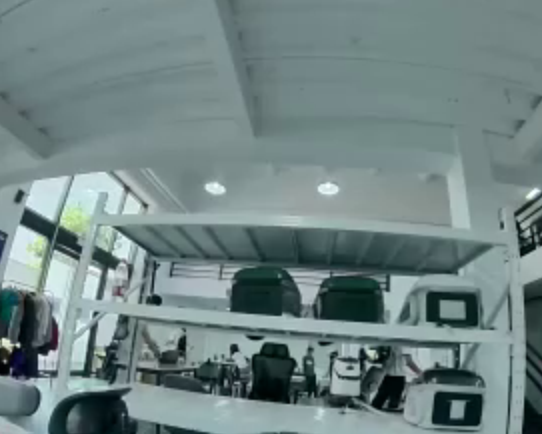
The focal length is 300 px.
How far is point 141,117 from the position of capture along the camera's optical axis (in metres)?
2.302

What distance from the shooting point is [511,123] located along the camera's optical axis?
176.3 cm

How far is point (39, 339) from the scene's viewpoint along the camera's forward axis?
381.2 cm

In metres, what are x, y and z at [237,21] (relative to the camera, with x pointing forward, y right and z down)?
(1.539, -0.181, -1.046)

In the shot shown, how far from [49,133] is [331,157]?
8.117 ft

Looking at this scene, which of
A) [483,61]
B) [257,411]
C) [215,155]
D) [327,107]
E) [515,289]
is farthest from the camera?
[215,155]

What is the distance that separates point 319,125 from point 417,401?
71.05 inches

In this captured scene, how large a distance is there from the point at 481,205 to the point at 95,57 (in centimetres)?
257.9

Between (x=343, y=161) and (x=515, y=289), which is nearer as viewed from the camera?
(x=515, y=289)

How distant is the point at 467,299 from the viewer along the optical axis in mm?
1086

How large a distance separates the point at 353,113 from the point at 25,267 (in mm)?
5298

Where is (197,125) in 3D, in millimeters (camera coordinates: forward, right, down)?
(2309, -557, -709)

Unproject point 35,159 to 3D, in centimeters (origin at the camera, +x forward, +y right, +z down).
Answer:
(253.6, -222.1, -65.1)

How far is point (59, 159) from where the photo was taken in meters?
2.511

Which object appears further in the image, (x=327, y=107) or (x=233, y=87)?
(x=327, y=107)

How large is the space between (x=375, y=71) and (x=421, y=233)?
42.22 inches

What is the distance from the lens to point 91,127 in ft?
7.923

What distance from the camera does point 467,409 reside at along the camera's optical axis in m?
0.940

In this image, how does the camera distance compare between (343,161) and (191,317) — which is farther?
(343,161)

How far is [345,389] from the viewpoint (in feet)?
17.559

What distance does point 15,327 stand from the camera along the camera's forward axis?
348.4 centimetres

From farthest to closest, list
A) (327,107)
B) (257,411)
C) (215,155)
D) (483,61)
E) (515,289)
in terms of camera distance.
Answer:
1. (215,155)
2. (327,107)
3. (483,61)
4. (257,411)
5. (515,289)

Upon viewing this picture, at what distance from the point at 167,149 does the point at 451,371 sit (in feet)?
7.527
